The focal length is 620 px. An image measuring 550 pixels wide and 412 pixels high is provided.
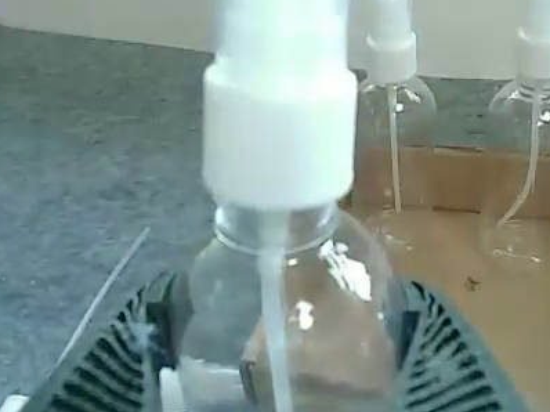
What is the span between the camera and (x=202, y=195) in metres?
0.391

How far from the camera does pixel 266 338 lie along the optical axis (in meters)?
0.099

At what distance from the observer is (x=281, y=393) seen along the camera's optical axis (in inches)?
4.07

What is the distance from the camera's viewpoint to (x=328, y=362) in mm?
101

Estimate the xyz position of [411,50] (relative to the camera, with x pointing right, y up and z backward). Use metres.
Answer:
(0.058, 0.067, -0.262)

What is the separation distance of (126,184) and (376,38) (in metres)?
0.214

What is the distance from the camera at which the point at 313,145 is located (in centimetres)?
8.1

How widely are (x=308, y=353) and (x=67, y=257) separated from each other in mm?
289

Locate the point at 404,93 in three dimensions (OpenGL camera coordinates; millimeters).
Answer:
(57, 50, -272)

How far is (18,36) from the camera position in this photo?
0.643m

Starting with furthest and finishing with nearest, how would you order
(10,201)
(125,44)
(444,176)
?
(125,44) → (10,201) → (444,176)

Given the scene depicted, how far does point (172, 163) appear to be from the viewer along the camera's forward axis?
425mm

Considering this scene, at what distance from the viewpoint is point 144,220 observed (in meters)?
0.380

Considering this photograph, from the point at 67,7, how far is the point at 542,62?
507 mm

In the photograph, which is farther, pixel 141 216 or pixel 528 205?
pixel 141 216

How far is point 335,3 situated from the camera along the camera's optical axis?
7.7cm

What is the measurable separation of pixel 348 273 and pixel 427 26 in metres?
0.396

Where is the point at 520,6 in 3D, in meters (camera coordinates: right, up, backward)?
(0.168, 0.137, -0.414)

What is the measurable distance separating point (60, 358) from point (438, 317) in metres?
0.242

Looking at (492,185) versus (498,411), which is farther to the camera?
(492,185)

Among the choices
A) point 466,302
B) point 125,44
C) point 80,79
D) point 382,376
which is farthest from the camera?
point 125,44

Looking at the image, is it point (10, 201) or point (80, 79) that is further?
point (80, 79)

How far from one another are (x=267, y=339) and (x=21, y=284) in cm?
28.6
